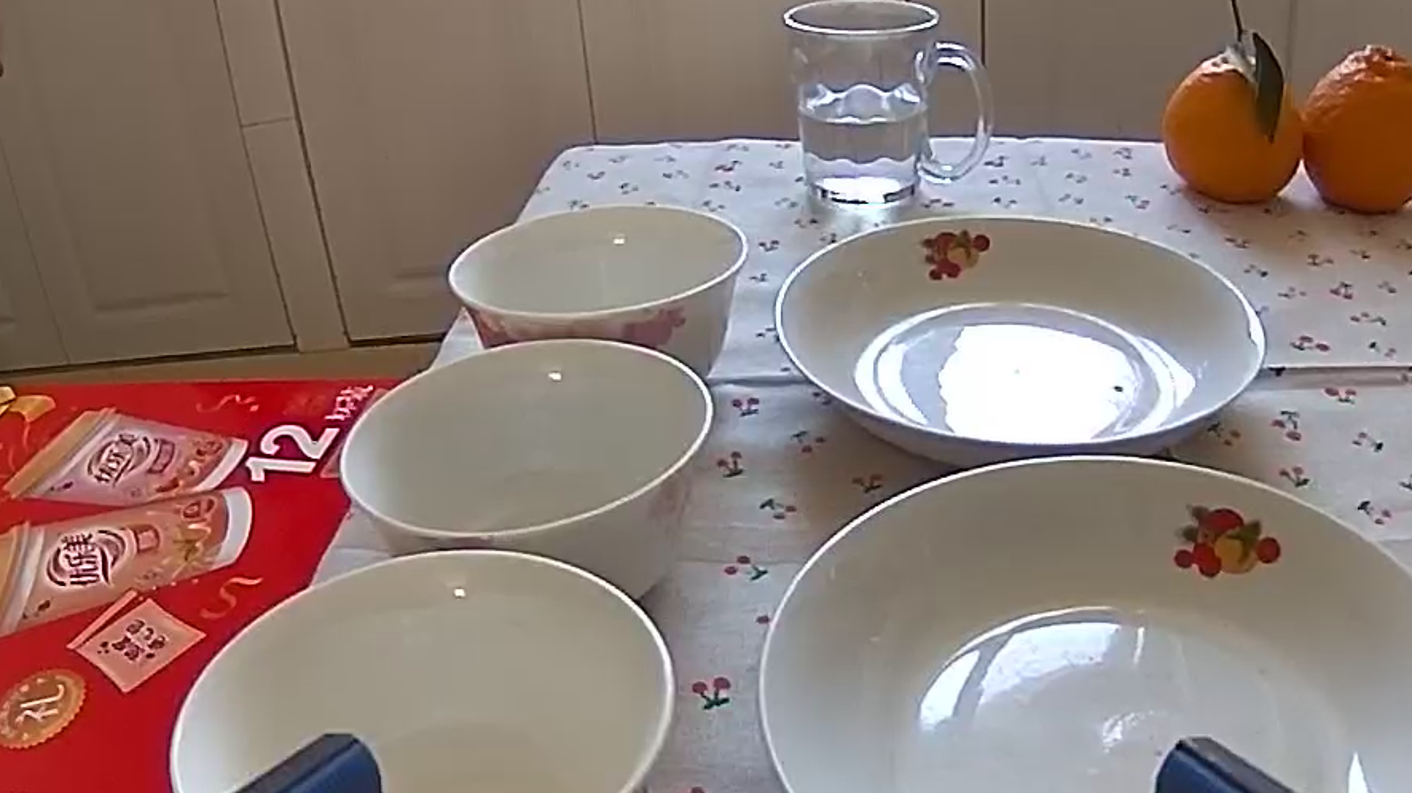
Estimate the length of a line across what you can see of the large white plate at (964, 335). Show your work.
True size ≈ 17.9 cm
Edges: (780, 338), (1262, 338)
Size in the image = 1262 - 780 = 482 px
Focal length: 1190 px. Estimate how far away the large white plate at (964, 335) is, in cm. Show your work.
Depth = focal length * true size / size in the image = 1190 * 17.9 / 482 = 44.2 cm
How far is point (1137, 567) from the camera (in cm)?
33.2
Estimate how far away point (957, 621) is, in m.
0.320
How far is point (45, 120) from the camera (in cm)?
132.2
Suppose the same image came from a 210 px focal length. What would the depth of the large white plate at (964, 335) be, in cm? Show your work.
Depth = focal length * true size / size in the image = 210 * 17.9 / 482 = 7.8 cm
